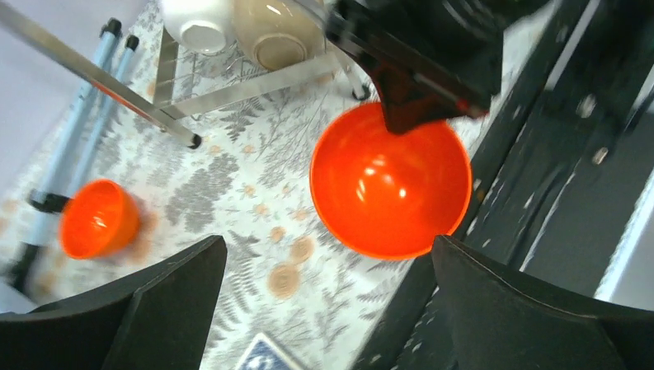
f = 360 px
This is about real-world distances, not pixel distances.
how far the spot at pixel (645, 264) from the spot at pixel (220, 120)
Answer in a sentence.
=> A string stretched from the spot at pixel (645, 264) to the spot at pixel (220, 120) would measure 0.522 m.
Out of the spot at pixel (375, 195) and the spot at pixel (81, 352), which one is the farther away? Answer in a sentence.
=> Between the spot at pixel (81, 352) and the spot at pixel (375, 195), the one that lies farther from the camera is the spot at pixel (375, 195).
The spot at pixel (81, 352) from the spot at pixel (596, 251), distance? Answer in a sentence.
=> A straight line from the spot at pixel (81, 352) to the spot at pixel (596, 251) would be 0.377 m long.
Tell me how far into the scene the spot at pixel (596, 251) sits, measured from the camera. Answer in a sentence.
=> Seen from the camera, the spot at pixel (596, 251) lies at a depth of 0.307 m.
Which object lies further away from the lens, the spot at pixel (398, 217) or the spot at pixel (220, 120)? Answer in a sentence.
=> Comparing the spot at pixel (220, 120) and the spot at pixel (398, 217), the more distant object is the spot at pixel (220, 120).
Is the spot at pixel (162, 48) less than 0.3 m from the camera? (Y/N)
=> N.
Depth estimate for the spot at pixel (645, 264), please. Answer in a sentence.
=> From where the picture was taken, the spot at pixel (645, 264) is about 0.292 m away.
